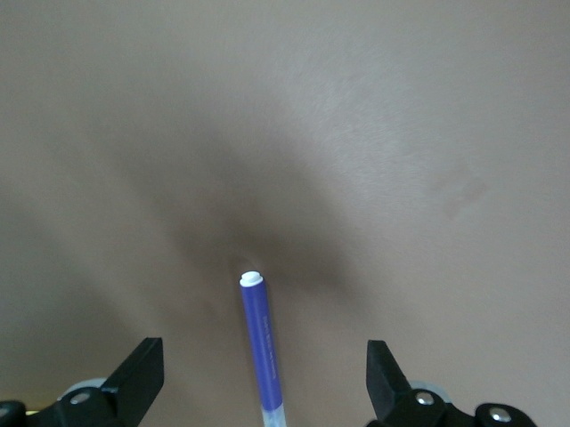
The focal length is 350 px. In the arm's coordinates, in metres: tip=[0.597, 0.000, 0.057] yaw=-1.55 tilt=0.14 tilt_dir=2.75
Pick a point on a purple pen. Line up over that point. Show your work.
Purple pen: pixel (254, 293)
Where the gripper would land: (277, 291)
Error right in the image ~ -0.014 m
Error up in the image ~ 0.001 m
Image right, in the arm's axes = (cos(yaw), sin(yaw)) = (cos(-1.55), sin(-1.55)) = (0.021, -1.000)
Image up, in the arm's axes = (-sin(yaw), cos(yaw)) = (1.000, 0.021)
Move = error right * image right + error up * image up = -0.014 * (0.021, -1.000) + 0.001 * (1.000, 0.021) = (0.001, 0.014) m
New position = tip + move = (0.597, 0.000) + (0.001, 0.014) = (0.598, 0.014) m
Distance to move = sqrt(0.001**2 + 0.014**2) = 0.014 m
Lined up before moving (within 0.02 m)? 0.014 < 0.02, so yes
